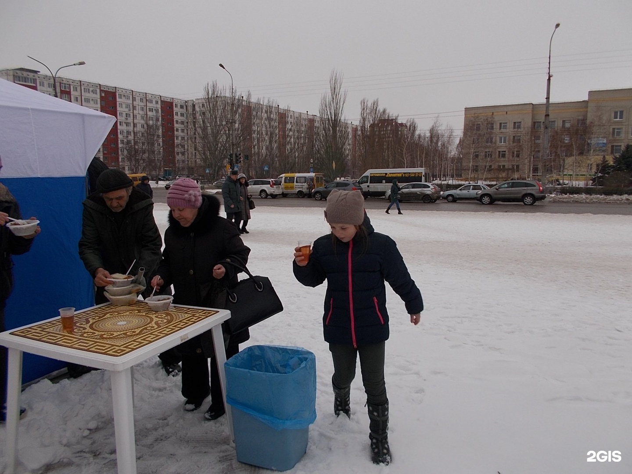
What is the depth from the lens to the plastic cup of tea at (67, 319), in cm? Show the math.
Opposite edges: (66, 307), (69, 332)
True size across the line of sight: about 13.6 cm
Size in the image = sqrt((69 - 66)^2 + (332 - 307)^2) = 25 px
Focal length: about 420 px
Distance = focal length * true size / size in the image = 420 * 13.6 / 25 = 228.5 cm
